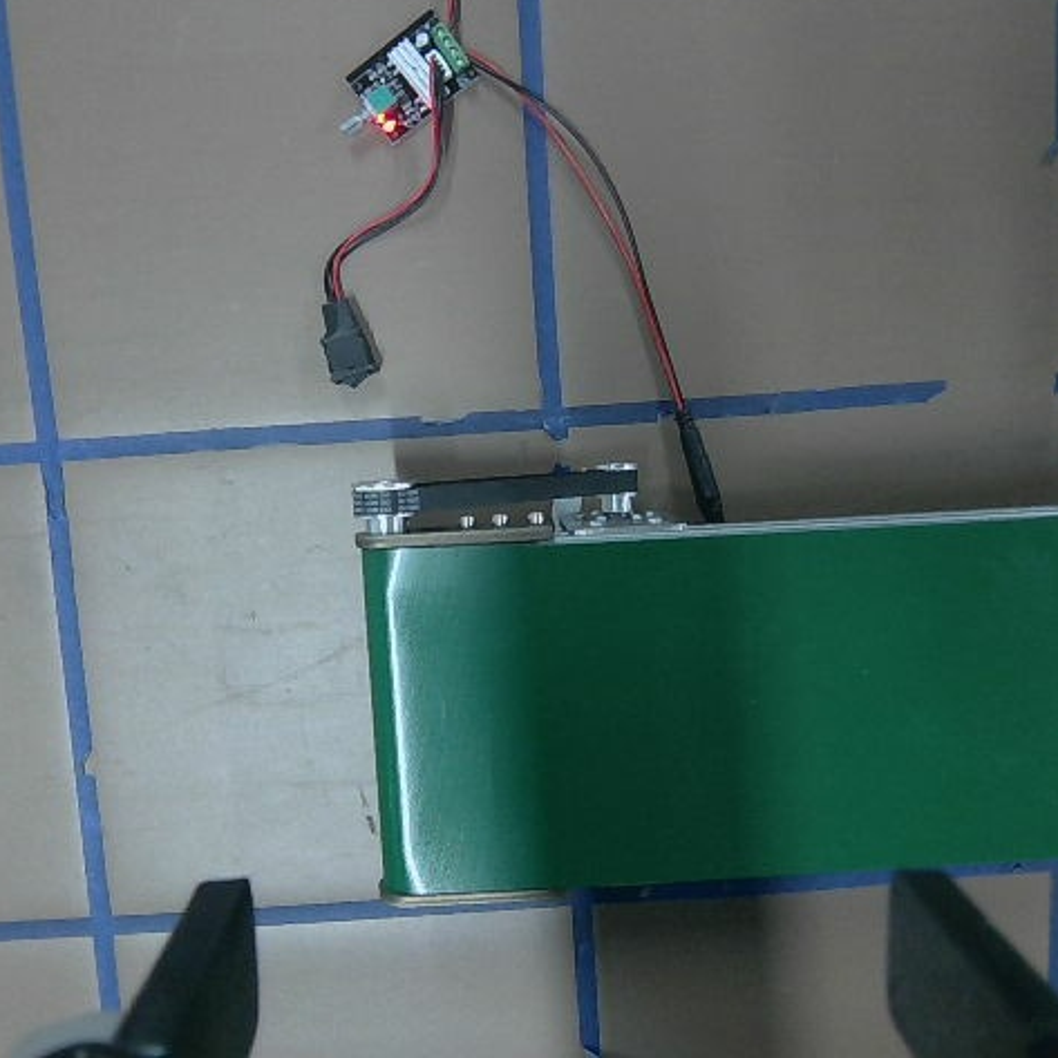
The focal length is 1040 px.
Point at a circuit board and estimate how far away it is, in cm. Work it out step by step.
Pixel: (390, 83)
Endpoints: (364, 116), (456, 40)
Span in pixels = sqrt((456 - 364)**2 + (116 - 40)**2) = 119 px
Real span ~ 5.3 cm
Depth = focal length * real span / span in pixels = 1040 * 5.3 / 119 = 46.3 cm
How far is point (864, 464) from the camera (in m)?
0.494
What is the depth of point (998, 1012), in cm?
11.3
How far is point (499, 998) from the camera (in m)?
0.527
